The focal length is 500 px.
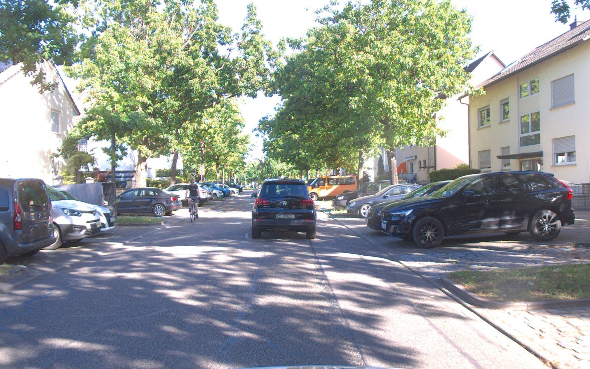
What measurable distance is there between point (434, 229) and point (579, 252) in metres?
3.02

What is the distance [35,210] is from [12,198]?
0.64 meters

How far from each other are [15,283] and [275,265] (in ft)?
14.8

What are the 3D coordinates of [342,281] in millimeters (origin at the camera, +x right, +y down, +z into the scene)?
(677, 1516, 7899)

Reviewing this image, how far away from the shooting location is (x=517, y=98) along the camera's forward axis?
2888cm

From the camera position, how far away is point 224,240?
44.5 feet

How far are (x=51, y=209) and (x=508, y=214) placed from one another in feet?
35.4

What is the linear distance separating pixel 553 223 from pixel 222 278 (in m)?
8.55

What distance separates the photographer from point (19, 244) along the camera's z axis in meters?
10.0

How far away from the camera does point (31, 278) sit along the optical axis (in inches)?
352

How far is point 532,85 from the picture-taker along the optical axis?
28.9 m

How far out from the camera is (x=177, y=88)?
29540 millimetres

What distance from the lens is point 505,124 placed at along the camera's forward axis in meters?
30.5

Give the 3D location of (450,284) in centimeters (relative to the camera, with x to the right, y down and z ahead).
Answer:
(233, 151, 767)

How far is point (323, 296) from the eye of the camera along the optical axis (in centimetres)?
685

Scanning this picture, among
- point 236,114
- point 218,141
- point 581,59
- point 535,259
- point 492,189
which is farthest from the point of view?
point 218,141

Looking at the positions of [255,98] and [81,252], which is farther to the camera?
[255,98]

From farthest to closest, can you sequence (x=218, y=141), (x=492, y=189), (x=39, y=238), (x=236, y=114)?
(x=218, y=141)
(x=236, y=114)
(x=492, y=189)
(x=39, y=238)

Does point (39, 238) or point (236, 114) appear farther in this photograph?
point (236, 114)

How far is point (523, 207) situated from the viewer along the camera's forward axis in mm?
11871

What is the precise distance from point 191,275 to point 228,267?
0.88 m

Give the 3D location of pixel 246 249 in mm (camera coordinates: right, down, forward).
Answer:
(-1257, 1522, 11723)

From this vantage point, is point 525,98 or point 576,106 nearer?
point 576,106
